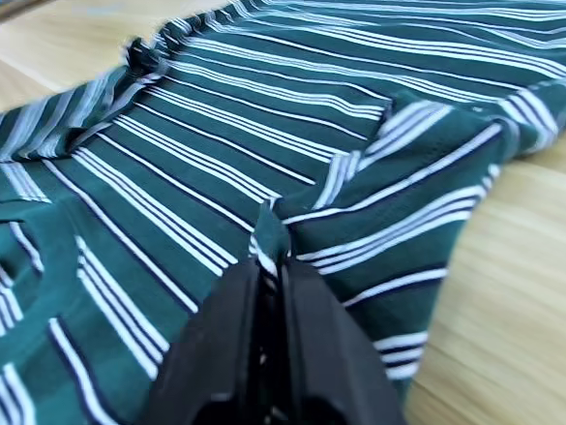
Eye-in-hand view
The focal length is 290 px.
1. Checking: how far is the point at (x=133, y=58) from the point at (x=389, y=175)?
[A] 12.1 centimeters
[B] 6.5 centimeters
[C] 42.4 centimeters
[D] 22.7 centimeters
[D]
2. Checking: how far is the point at (x=64, y=295) from the point at (x=403, y=45)?
[A] 2.5 centimeters
[B] 11.1 centimeters
[C] 5.2 centimeters
[D] 23.6 centimeters
[D]
3. Checking: how far is the point at (x=130, y=369) from the point at (x=384, y=220)?
[A] 9.7 centimeters
[B] 20.4 centimeters
[A]
4. Estimate the distance between the camera and the point at (x=384, y=220).
[A] 6.8 centimeters
[B] 9.9 centimeters
[C] 4.6 centimeters
[B]
5. Who is nearer to the camera, the point at (x=389, y=175) or the point at (x=133, y=58)?
[A] the point at (x=133, y=58)
[B] the point at (x=389, y=175)
[B]
6. How far from the camera would you say the point at (x=64, y=295) is?
[A] 21.2 centimeters
[B] 11.1 centimeters
[B]
7. Depth estimate for the point at (x=261, y=226), please.
[A] 16.2 centimeters
[B] 10.5 centimeters
[B]
8. Report the depth value at the point at (x=403, y=45).
[A] 20.4 centimeters
[B] 10.0 centimeters
[C] 4.9 centimeters
[A]
